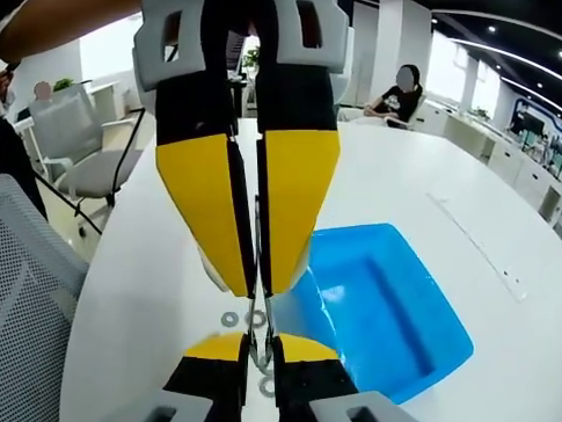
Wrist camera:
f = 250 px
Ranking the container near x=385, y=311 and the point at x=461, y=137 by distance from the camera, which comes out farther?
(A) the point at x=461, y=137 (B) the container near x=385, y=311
(A) the point at x=461, y=137
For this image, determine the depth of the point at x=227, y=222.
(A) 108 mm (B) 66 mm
(B) 66 mm
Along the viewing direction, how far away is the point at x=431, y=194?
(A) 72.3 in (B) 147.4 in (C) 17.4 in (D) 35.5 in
(C) 17.4 in
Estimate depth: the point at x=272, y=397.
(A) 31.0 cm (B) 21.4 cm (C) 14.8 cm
(C) 14.8 cm
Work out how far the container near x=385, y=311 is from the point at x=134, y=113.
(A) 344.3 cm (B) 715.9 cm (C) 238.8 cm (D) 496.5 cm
(D) 496.5 cm
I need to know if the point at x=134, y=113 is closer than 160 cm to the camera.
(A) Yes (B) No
(B) No
